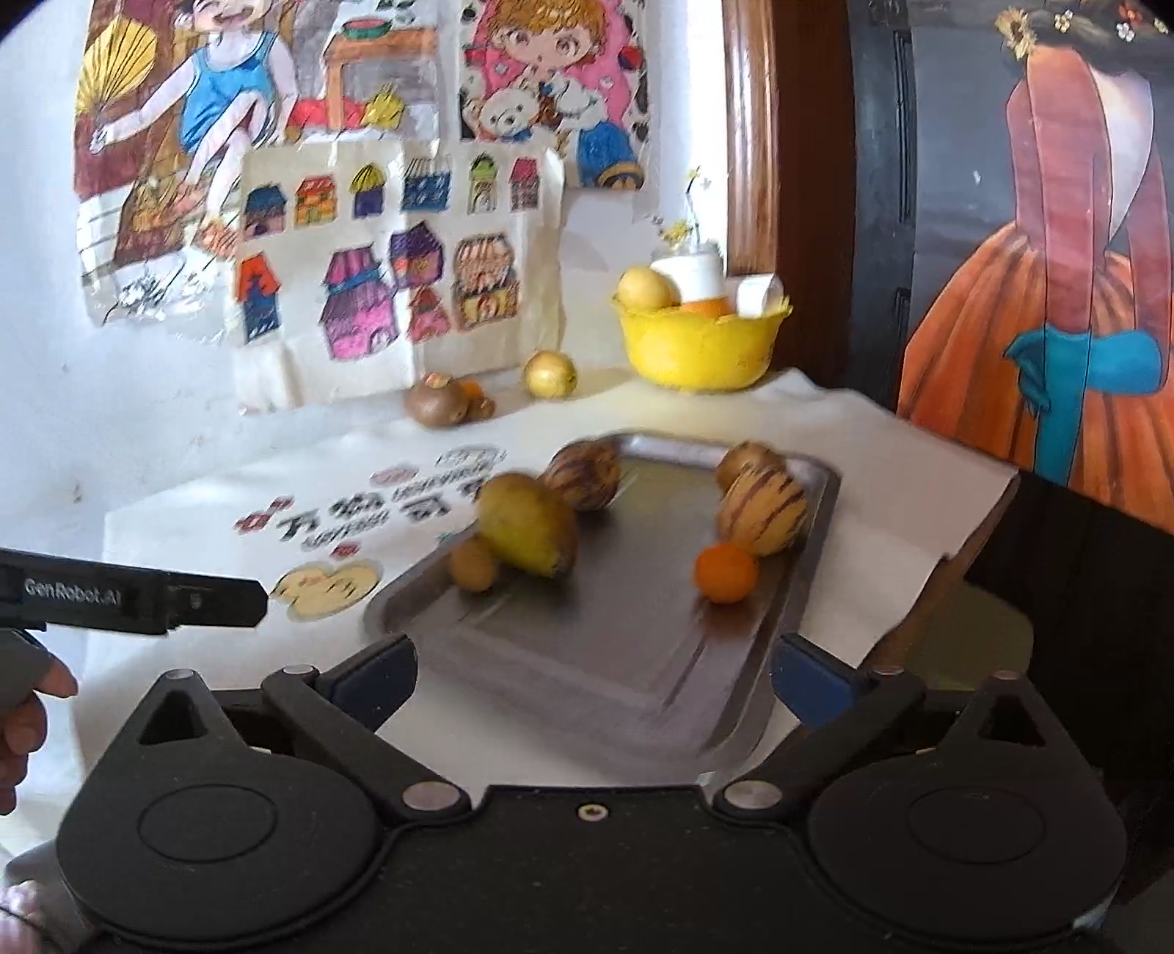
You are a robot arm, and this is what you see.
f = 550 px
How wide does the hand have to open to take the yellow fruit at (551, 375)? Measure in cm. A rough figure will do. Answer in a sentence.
The estimated width of the yellow fruit at (551, 375) is 6 cm.
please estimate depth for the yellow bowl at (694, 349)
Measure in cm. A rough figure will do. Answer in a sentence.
The camera sees the yellow bowl at (694, 349) at a depth of 54 cm.
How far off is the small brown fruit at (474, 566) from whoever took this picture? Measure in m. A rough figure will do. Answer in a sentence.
Seen from the camera, the small brown fruit at (474, 566) lies at a depth of 0.29 m.
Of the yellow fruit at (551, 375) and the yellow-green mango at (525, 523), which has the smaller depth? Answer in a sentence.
Of the yellow fruit at (551, 375) and the yellow-green mango at (525, 523), the one in front from the camera's view is the yellow-green mango.
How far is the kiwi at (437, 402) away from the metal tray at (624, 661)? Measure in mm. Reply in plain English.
Straight-line distance, the kiwi at (437, 402) to the metal tray at (624, 661): 343 mm.
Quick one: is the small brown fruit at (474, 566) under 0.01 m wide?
Nope.
